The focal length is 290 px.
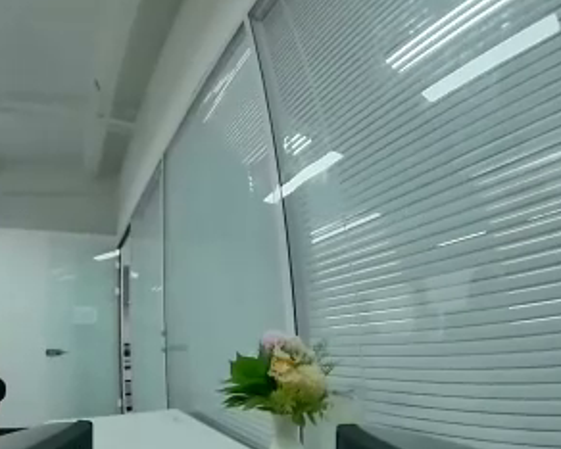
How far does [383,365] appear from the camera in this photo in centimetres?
51.9

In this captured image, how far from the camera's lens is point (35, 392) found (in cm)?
198.1

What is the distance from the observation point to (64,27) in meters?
1.723

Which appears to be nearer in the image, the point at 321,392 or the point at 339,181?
the point at 321,392

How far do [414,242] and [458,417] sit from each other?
1.005 ft

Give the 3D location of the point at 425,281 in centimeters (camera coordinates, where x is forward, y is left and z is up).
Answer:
(49.6, -25.7, -9.2)

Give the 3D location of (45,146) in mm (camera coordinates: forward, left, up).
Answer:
(2650, 2607, 1010)

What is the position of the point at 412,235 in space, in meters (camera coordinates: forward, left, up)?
(0.534, -0.243, -0.015)

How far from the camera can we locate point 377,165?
24.23 inches

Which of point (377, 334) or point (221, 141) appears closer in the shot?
point (377, 334)

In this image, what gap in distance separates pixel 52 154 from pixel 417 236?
377.7 cm

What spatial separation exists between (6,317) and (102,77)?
2.639 m

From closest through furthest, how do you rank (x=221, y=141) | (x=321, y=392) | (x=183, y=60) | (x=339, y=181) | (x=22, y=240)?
(x=321, y=392), (x=339, y=181), (x=221, y=141), (x=183, y=60), (x=22, y=240)

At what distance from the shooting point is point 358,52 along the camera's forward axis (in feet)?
2.266

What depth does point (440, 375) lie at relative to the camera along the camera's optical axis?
1.423 feet

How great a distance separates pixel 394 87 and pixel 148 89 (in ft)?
8.561

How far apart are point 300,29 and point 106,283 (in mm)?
3171

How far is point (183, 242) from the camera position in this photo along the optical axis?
139.7cm

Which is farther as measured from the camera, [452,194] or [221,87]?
[221,87]

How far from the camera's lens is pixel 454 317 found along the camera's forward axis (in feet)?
1.453

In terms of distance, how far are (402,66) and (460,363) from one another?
1.883 feet

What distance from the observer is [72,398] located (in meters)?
2.186

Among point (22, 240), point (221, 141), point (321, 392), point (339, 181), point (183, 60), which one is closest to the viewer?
point (321, 392)
